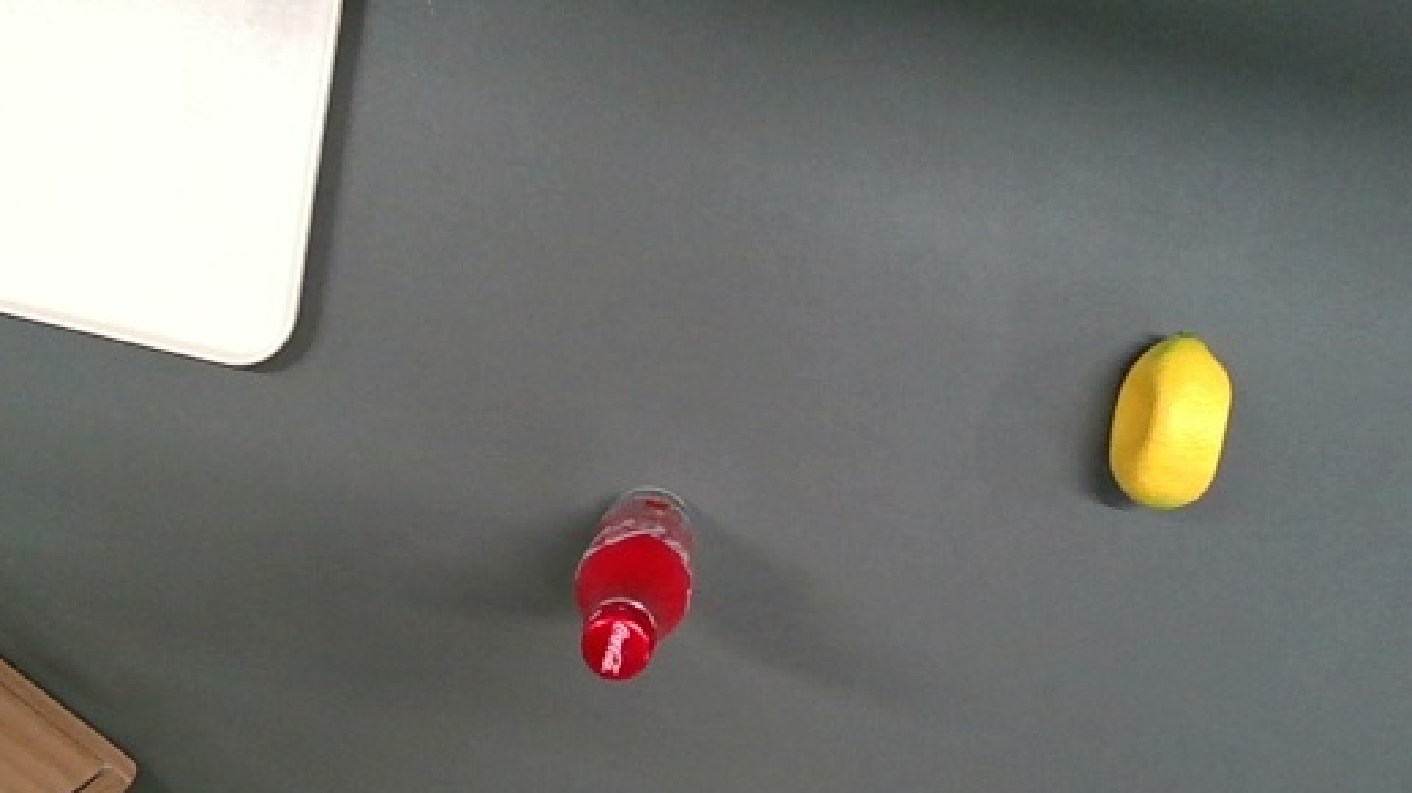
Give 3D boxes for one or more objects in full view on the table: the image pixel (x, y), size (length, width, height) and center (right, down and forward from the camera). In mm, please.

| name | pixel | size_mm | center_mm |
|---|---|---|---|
| red bottle | [633, 581] | [45, 42, 188] | [-29, 75, 480] |
| yellow mango | [1170, 418] | [81, 46, 50] | [228, 11, 539] |

